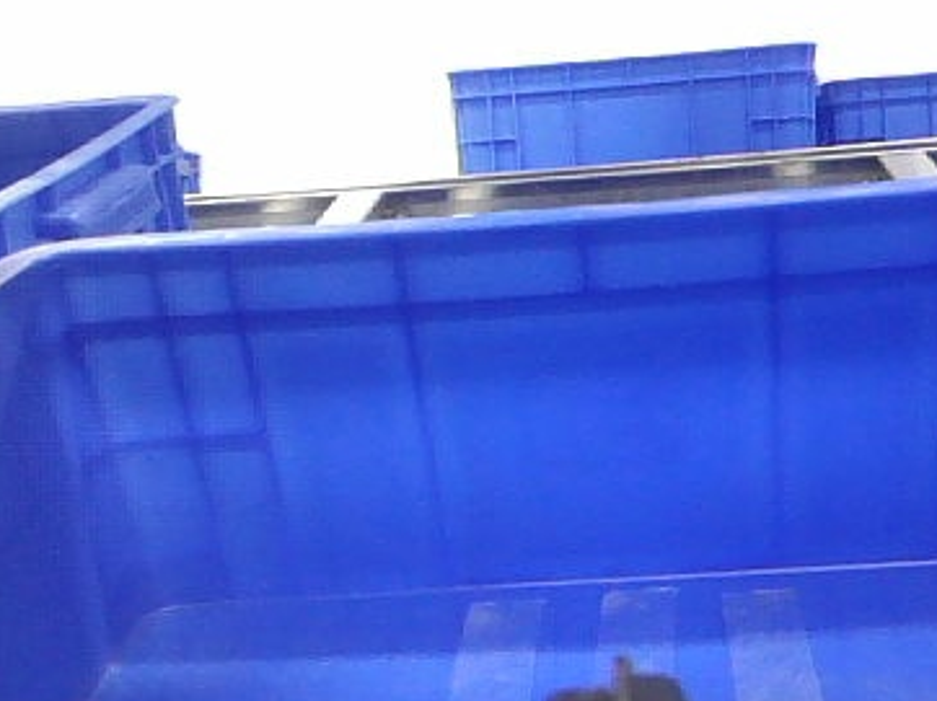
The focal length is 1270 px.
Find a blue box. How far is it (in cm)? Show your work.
Position in the image: (692, 104)
Edges: (457, 124), (813, 94)
Size in pixels = sqrt((813 - 457)^2 + (124 - 94)^2) = 357 px
Real size: about 41.6 cm
Distance = focal length * real size / size in pixels = 1270 * 41.6 / 357 = 148.0 cm
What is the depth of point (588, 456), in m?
0.505
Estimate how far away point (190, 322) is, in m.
0.487
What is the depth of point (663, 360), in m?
0.487
